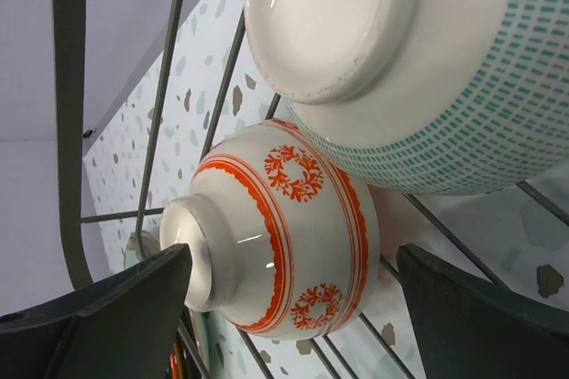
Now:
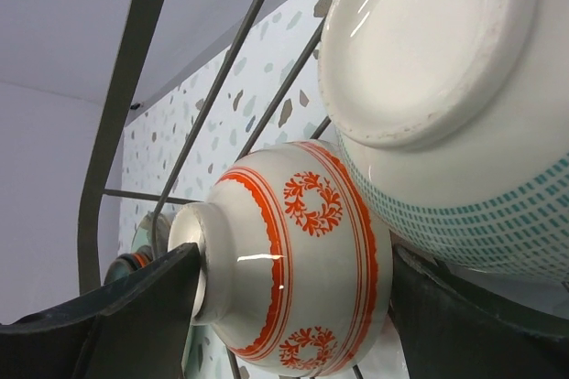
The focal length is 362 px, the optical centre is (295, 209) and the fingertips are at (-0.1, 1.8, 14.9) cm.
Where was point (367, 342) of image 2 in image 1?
[367, 290]
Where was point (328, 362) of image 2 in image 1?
[336, 315]
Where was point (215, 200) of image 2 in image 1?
[200, 190]
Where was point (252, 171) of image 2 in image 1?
[229, 156]
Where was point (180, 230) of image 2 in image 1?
[171, 226]
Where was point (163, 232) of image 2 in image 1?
[151, 248]
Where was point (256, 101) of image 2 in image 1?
[205, 96]
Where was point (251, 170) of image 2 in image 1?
[228, 155]
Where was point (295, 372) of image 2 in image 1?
[309, 332]
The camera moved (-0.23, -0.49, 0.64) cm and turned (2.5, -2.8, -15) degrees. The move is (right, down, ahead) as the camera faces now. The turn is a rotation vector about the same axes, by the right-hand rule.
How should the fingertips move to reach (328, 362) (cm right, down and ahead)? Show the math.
Match in image 1: (336, 315)
Lens distortion: small
Corrected for the turn = (336, 315) rotated by (-2.5, 2.8, 15) degrees = (323, 342)
Shift in y = 342 - 362 = -20 px
Pixels from centre = 342 - 209 = 133 px
Depth = (focal length · move down - pixels from centre · move ahead) / shift = (362 · (-0.49) - 133 · 0.64) / (-20) = (-177.38 - 85.12) / (-20) = -262.5 / (-20) = 13.1 cm
Right of the camera = (x - centre x) · depth / focal length = (328 - 295) · 13.1 / 362 = 1.2 cm
Down from the camera = (y - centre y) · depth / focal length = (362 - 209) · 13.1 / 362 = 5.5 cm
From the fingertips = (right, down, depth) - fingertips = (1.2, 5.5, 13.1) - (-0.1, 1.8, 14.9) = (1.3, 3.7, -1.8) cm
Would the fingertips close on that exact spot? maybe
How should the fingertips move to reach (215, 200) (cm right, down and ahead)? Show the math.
Match in image 1: (200, 190)
Lens distortion: too large to triangulate
Depth ≈ 13.6 cm
Right of the camera = (x - centre x) · depth / focal length = (215 - 295) · 13.6 / 362 = -3.0 cm
Down from the camera = (y - centre y) · depth / focal length = (200 - 209) · 13.6 / 362 = -0.3 cm
From the fingertips = (right, down, depth) - fingertips = (-3.0, -0.3, 13.6) - (-0.1, 1.8, 14.9) = (-2.9, -2.1, -1.3) cm
Would the fingertips close on that exact spot? no
